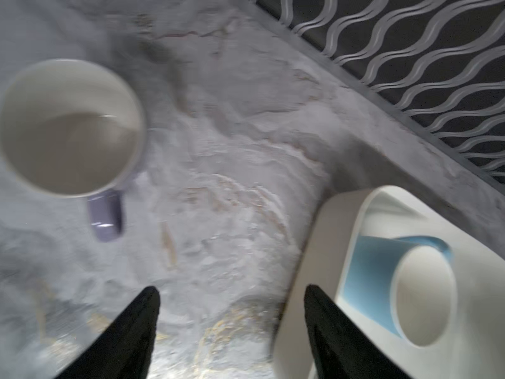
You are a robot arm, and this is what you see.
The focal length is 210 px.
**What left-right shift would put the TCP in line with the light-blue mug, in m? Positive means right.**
0.183

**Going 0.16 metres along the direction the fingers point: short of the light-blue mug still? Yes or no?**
no

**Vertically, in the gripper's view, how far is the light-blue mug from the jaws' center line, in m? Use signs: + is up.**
-0.111

